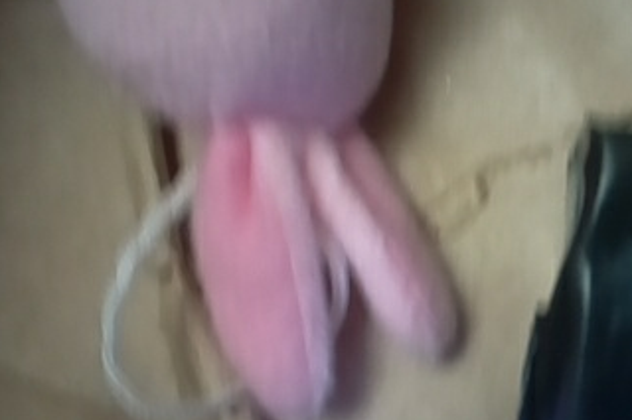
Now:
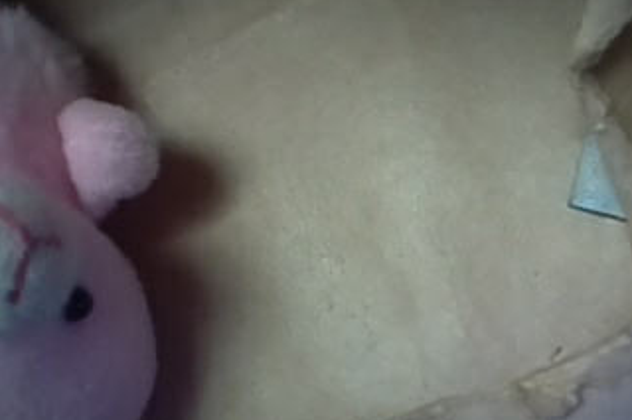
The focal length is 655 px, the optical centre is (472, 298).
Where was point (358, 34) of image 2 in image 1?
out of view
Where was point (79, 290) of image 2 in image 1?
out of view
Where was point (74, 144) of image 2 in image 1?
out of view
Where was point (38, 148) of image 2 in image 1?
out of view
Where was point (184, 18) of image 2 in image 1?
out of view
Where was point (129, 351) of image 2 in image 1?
out of view
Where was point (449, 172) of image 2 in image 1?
out of view
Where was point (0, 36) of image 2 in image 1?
out of view
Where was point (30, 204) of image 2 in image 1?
out of view
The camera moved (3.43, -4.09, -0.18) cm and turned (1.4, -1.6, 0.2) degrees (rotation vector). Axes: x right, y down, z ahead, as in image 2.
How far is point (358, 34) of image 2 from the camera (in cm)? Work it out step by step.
Same point in image 1: out of view, so can't triangulate
Depth ~ 9.3 cm
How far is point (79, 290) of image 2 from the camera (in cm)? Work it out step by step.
Same point in image 1: out of view, so can't triangulate
Depth ~ 7.1 cm
